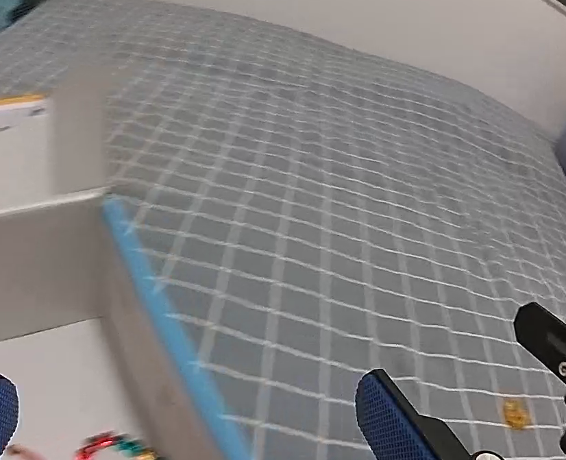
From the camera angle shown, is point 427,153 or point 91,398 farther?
point 427,153

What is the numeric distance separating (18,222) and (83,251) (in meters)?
0.052

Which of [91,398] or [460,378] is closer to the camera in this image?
[91,398]

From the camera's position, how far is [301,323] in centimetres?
36.5

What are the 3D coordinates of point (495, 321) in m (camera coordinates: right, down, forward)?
(0.263, 0.101, 0.459)

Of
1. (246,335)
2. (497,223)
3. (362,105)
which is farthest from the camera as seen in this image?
(362,105)

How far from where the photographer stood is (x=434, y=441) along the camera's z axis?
81mm

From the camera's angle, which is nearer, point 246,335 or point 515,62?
point 246,335

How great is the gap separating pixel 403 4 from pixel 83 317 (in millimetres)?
1073

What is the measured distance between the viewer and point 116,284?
244mm

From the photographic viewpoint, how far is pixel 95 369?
0.875 ft

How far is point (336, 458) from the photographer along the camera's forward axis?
27.1cm

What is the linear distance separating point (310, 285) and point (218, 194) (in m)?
0.162

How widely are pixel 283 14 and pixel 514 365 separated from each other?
96.7cm

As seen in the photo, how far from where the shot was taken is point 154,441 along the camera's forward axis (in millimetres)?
240

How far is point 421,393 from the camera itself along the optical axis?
34.3cm

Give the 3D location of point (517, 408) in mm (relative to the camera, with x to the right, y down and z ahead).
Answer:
(248, 168, 352)

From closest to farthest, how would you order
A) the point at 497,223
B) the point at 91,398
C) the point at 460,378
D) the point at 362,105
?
1. the point at 91,398
2. the point at 460,378
3. the point at 497,223
4. the point at 362,105

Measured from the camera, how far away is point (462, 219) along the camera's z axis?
63.7 centimetres

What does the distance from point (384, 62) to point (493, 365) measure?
0.852 meters

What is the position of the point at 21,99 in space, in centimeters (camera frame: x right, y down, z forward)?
(-27.9, -15.3, 38.5)

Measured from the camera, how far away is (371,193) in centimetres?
60.0

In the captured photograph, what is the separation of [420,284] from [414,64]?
82.3 centimetres
